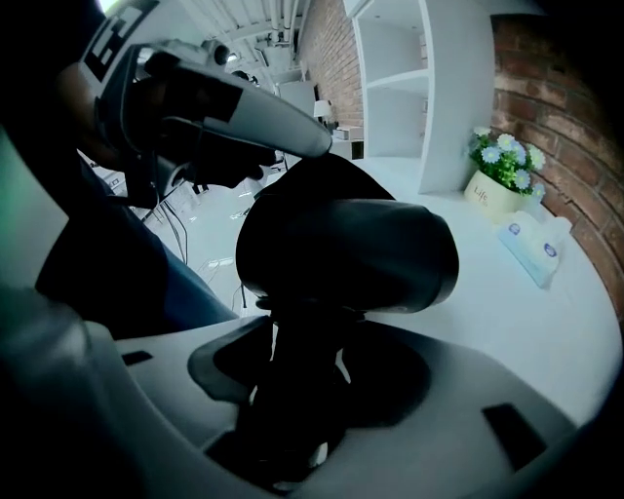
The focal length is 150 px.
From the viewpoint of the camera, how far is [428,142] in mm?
203

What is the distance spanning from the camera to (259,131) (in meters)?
0.061

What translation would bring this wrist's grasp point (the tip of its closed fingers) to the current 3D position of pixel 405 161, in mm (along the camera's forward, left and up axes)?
(313, -331, 341)

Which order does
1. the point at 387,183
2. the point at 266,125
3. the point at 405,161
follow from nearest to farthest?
the point at 266,125, the point at 387,183, the point at 405,161

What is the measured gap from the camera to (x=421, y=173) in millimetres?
252

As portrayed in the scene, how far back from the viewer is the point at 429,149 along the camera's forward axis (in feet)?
0.693

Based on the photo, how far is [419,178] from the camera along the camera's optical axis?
0.262m

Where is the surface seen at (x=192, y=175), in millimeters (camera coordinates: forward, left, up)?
(104, 108, 62)

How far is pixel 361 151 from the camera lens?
3.280ft

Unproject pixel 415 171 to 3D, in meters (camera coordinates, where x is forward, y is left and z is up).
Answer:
(0.362, -0.315, 0.221)

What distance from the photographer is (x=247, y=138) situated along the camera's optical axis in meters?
0.062

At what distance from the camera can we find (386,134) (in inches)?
15.88

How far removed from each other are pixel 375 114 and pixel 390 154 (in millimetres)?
155

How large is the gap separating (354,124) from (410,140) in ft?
2.954

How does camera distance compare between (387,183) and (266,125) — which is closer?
(266,125)

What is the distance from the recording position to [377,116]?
0.362 meters

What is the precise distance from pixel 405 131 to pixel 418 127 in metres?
0.066

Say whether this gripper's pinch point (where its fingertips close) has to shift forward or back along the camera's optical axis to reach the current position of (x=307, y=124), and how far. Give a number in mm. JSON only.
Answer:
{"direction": "back", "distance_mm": 37}

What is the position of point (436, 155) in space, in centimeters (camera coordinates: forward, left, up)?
(21.9, -25.5, 18.2)

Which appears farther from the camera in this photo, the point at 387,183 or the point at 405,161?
the point at 405,161

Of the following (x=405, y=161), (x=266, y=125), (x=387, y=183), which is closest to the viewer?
(x=266, y=125)

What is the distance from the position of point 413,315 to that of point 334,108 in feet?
6.367

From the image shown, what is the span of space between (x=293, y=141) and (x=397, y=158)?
1.793 ft

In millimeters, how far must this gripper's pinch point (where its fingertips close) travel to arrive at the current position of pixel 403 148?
632

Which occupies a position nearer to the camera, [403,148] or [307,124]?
[307,124]

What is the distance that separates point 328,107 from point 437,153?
5.322ft
